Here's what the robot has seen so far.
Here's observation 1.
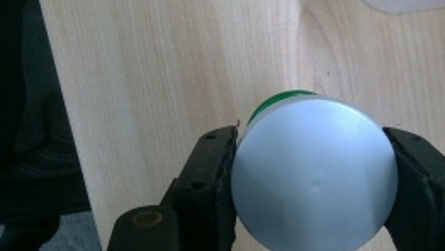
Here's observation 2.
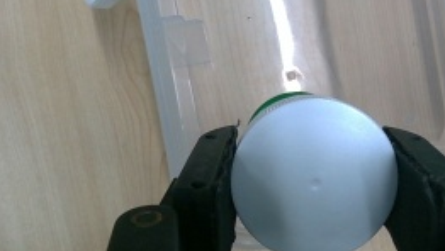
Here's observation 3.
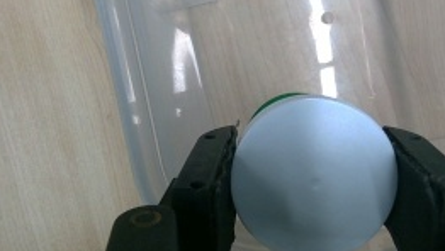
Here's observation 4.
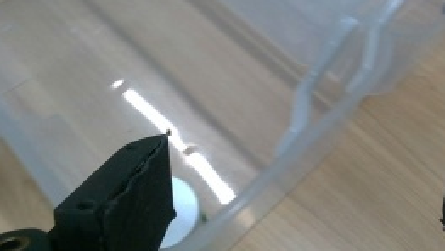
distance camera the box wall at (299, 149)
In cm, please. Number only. 25.0
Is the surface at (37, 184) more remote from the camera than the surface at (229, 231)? Yes.
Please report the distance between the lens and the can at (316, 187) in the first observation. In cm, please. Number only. 8.1
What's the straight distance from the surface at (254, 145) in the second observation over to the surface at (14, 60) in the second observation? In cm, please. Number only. 22.8
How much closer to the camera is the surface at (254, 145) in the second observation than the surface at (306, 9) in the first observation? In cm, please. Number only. 11.0
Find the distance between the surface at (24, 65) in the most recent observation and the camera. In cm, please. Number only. 33.7
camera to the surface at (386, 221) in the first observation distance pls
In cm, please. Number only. 8.8
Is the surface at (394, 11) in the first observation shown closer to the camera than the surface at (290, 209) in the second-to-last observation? No.
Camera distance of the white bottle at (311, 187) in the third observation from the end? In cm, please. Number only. 8.1
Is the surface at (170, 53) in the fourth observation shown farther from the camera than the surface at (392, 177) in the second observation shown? Yes.
